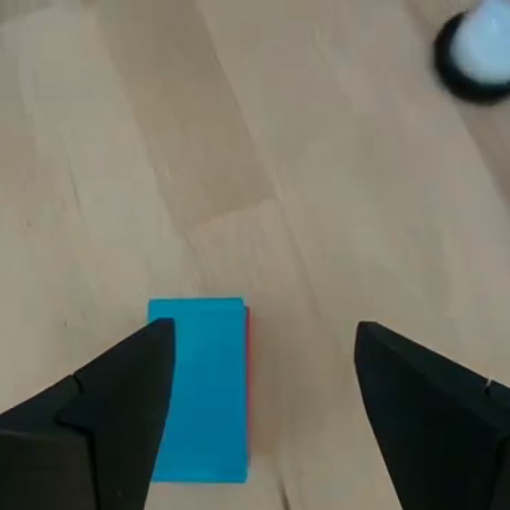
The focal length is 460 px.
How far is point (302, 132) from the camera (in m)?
0.21
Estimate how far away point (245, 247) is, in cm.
20.0
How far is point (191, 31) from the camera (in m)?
0.22
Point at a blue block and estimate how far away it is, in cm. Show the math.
Pixel: (203, 458)
Endpoints: (197, 300), (199, 482)
Apparent span = √((199 - 197)² + (482 - 300)²) = 182 px
True span ≈ 5.6 cm
Distance = focal length × true span / apparent span = 460 × 5.6 / 182 = 14.2 cm
